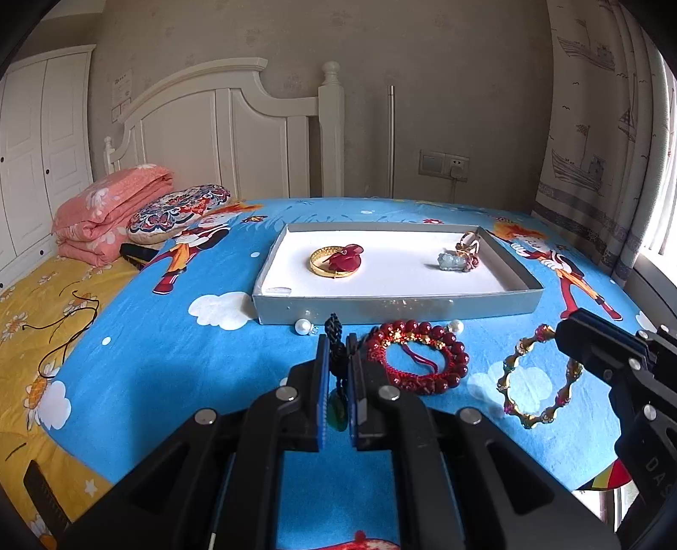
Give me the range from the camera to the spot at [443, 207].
0.547 m.
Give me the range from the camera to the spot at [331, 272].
0.295 m.
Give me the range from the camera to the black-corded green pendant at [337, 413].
0.107 m.
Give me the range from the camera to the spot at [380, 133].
0.813 m.
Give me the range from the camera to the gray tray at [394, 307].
0.221 m.
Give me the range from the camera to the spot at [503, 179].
0.764 m.
